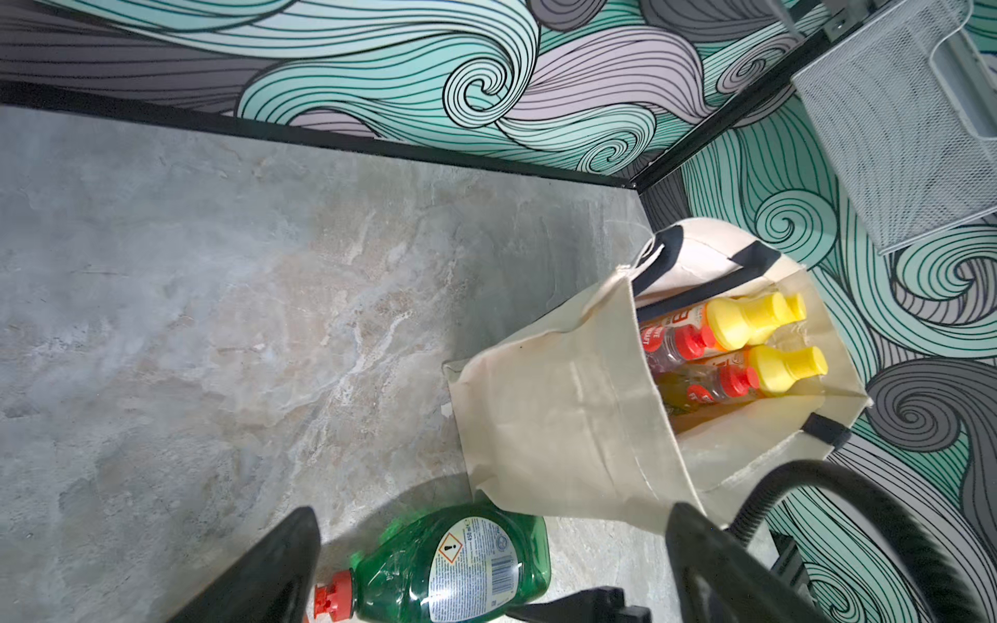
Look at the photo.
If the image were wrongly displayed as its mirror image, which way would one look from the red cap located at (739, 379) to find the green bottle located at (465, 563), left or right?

right

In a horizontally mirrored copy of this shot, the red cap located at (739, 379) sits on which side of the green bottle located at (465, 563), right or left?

left

